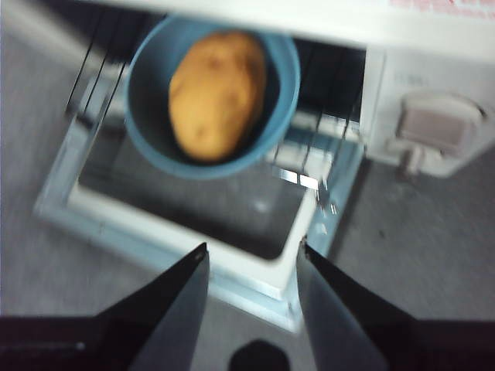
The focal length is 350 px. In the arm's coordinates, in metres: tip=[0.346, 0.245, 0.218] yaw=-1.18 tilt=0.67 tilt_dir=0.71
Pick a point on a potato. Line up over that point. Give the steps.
Potato: at (219, 80)
Spot straight below the gripper: (303, 267)
Gap right in the picture ≈ -0.035 m
Gap up in the picture ≈ 0.110 m
Picture right, in the arm's axes = (cos(yaw), sin(yaw)) = (cos(-1.18), sin(-1.18)) = (0.381, -0.925)
Picture up, in the arm's axes = (-sin(yaw), cos(yaw)) = (0.925, 0.381)
Move = gap right · picture right + gap up · picture up = -0.035 · (0.381, -0.925) + 0.110 · (0.925, 0.381) = (0.088, 0.074) m
Goal = tip + move = (0.346, 0.245) + (0.088, 0.074) = (0.434, 0.319) m
Length of the move = √(0.088² + 0.074²) = 0.115 m
Lined up already (within 0.02 m)? 0.115 ≥ 0.02, so no
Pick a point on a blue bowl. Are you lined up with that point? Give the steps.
Blue bowl: at (162, 50)
Spot straight below the gripper: (303, 267)
Gap right in the picture ≈ -0.082 m
Gap up in the picture ≈ 0.147 m
Picture right, in the arm's axes = (cos(yaw), sin(yaw)) = (cos(-1.18), sin(-1.18)) = (0.381, -0.925)
Picture up, in the arm's axes = (-sin(yaw), cos(yaw)) = (0.925, 0.381)
Move = gap right · picture right + gap up · picture up = -0.082 · (0.381, -0.925) + 0.147 · (0.925, 0.381) = (0.105, 0.132) m
Goal = tip + move = (0.346, 0.245) + (0.105, 0.132) = (0.451, 0.377) m
Length of the move = √(0.105² + 0.132²) = 0.169 m
Lined up (within 0.02 m)? 0.169 ≥ 0.02, so no
